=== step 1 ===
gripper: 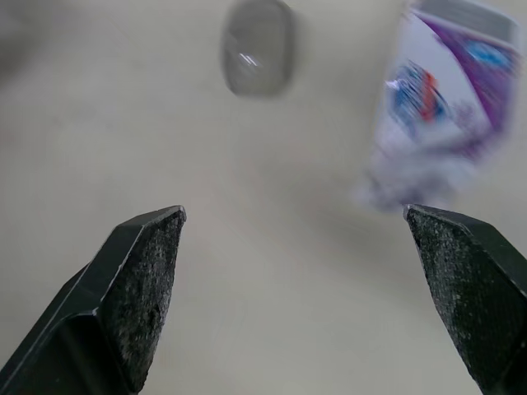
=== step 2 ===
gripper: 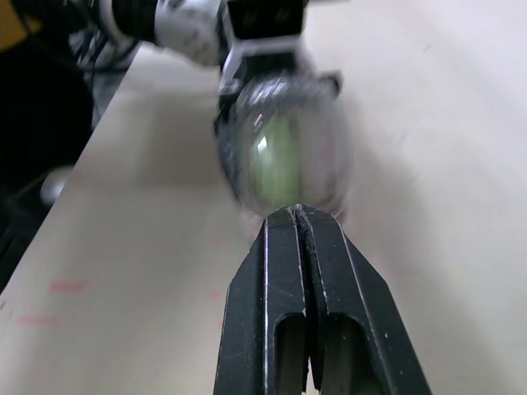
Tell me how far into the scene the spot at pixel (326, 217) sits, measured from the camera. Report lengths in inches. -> Its depth is about 3.2in.
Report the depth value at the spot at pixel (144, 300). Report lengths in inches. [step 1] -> 2.8in or so.
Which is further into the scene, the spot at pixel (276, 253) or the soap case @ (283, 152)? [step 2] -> That's the soap case @ (283, 152).
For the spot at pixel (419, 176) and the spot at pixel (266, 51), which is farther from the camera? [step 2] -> The spot at pixel (419, 176) is farther.
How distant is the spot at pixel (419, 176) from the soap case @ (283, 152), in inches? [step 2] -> About 6.5in apart.
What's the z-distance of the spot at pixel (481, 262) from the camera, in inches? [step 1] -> About 2.6in from the camera.
